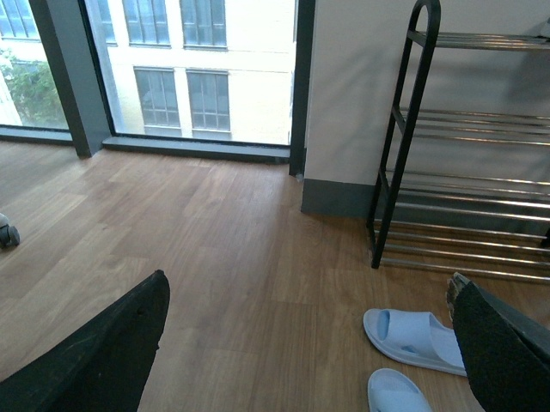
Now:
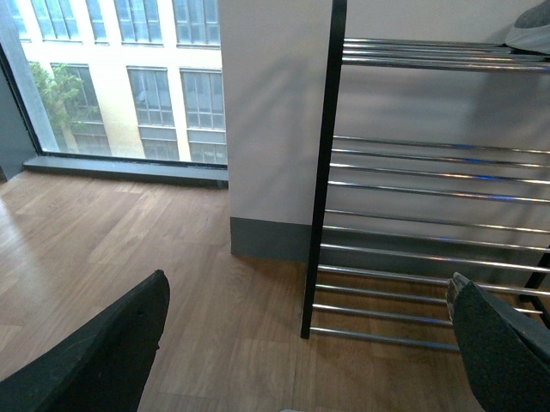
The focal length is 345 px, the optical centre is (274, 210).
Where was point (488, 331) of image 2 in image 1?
on the gripper
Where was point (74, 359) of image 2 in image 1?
on the gripper
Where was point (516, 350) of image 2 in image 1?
on the gripper
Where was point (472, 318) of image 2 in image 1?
on the gripper
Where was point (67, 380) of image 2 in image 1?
on the gripper
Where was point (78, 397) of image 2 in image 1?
on the gripper
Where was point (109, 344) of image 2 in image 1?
on the gripper
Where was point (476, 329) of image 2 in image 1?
on the gripper
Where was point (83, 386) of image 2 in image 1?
on the gripper
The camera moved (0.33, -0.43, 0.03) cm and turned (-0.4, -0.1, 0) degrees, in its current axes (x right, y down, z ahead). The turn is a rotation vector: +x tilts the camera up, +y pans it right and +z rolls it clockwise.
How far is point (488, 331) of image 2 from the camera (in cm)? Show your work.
Match in image 1: it moves with the camera, so can't triangulate
Depth ~ 8.0 cm
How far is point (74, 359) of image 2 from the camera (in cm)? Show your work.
Match in image 1: it moves with the camera, so can't triangulate
Depth ~ 6.5 cm
